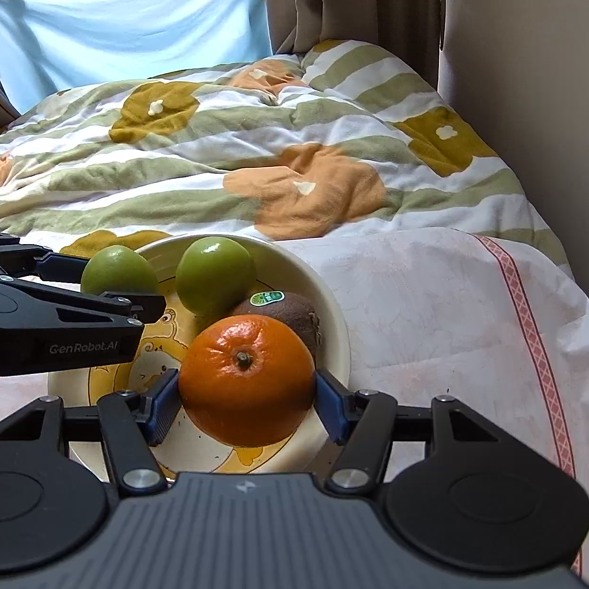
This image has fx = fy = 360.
If the bowl at (185, 449) were pushed to the orange at (245, 376), would it move closer to the viewer or farther from the viewer? Closer
does moving the orange at (245, 376) to the green round fruit at (216, 269) mean bringing it closer to the camera or farther from the camera? Farther
Direction check: does moving the kiwi at (288, 307) to the bowl at (185, 449) mean going left or right in the image? Left
Does the green round fruit at (216, 269) have a width larger than 0.08m? (Y/N) N
Which way does the kiwi at (288, 307) have to go in the picture to reach the bowl at (185, 449)? Up or down? Down
If the bowl at (185, 449) is your reference, is the green round fruit at (216, 269) up or down in this image? Up
Is the orange at (245, 376) too wide for a parallel gripper with a 0.03m stroke? (Y/N) Y
i need to know: does the kiwi at (288, 307) go farther from the camera or closer to the camera when it's moved to the orange at (245, 376)? Closer
